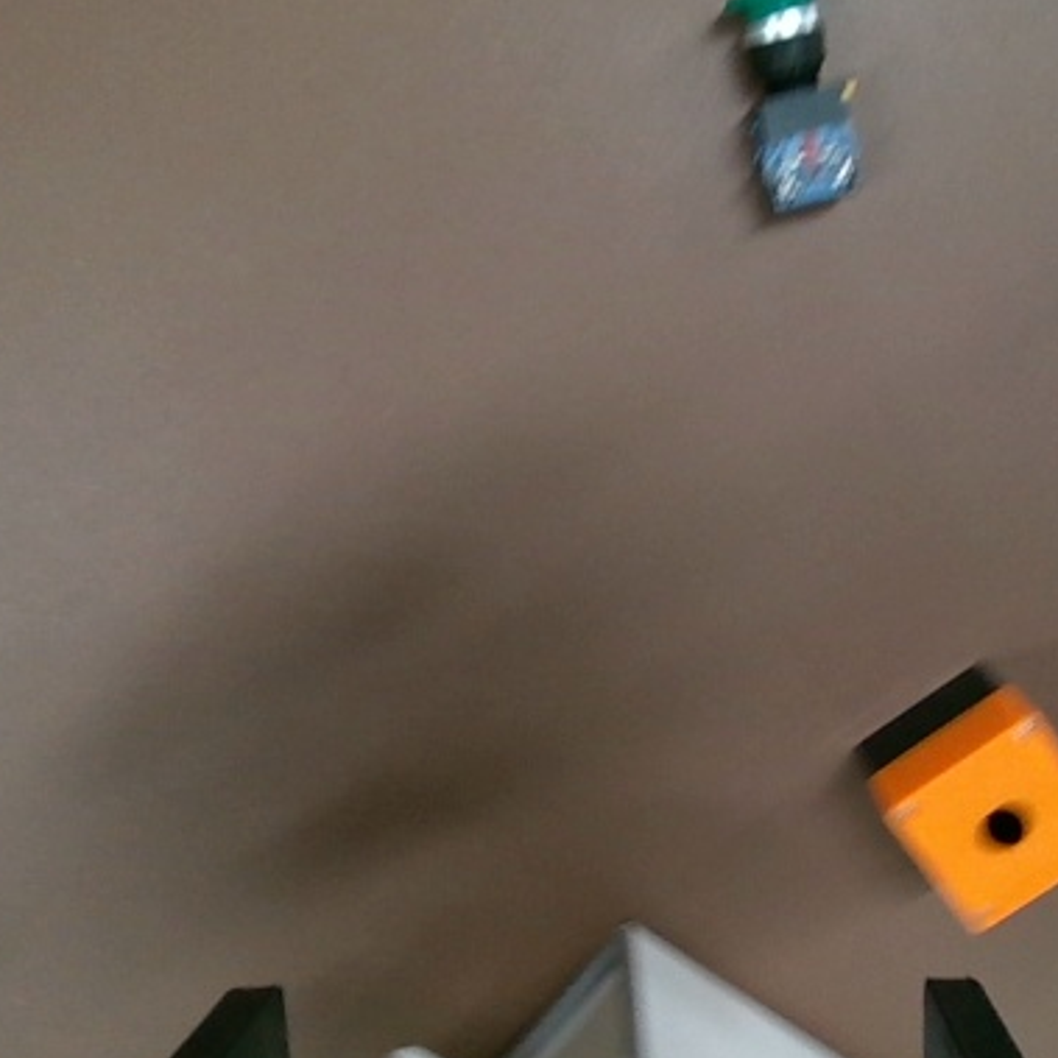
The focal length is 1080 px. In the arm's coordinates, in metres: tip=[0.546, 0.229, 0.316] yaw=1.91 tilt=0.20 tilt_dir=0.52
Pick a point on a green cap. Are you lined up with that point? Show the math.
Green cap: pixel (763, 1)
Where the gripper would land: (618, 520)
Error right in the picture ≈ 0.058 m
Error up in the picture ≈ 0.197 m
Picture right, in the arm's axes = (cos(yaw), sin(yaw)) = (cos(1.91), sin(1.91)) = (-0.333, 0.943)
Picture up, in the arm's axes = (-sin(yaw), cos(yaw)) = (-0.943, -0.333)
Move = error right × picture right + error up × picture up = 0.058 × (-0.333, 0.943) + 0.197 × (-0.943, -0.333) = (-0.205, -0.011) m
Target = tip + move = (0.546, 0.229) + (-0.205, -0.011) = (0.341, 0.218) m
Length of the move = √((-0.205)² + (-0.011)²) = 0.205 m
Lined up (within 0.02 m)? 0.205 ≥ 0.02, so no
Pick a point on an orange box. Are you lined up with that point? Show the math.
Orange box: pixel (981, 791)
Where the gripper would land: (618, 520)
Error right in the picture ≈ 0.149 m
Error up in the picture ≈ -0.107 m
Picture right, in the arm's axes = (cos(yaw), sin(yaw)) = (cos(1.91), sin(1.91)) = (-0.333, 0.943)
Picture up, in the arm's axes = (-sin(yaw), cos(yaw)) = (-0.943, -0.333)
Move = error right × picture right + error up × picture up = 0.149 × (-0.333, 0.943) + (-0.107) × (-0.943, -0.333) = (0.051, 0.176) m
Target = tip + move = (0.546, 0.229) + (0.051, 0.176) = (0.597, 0.405) m
Length of the move = √(0.051² + 0.176²) = 0.183 m
Lined up (within 0.02 m)? 0.183 ≥ 0.02, so no
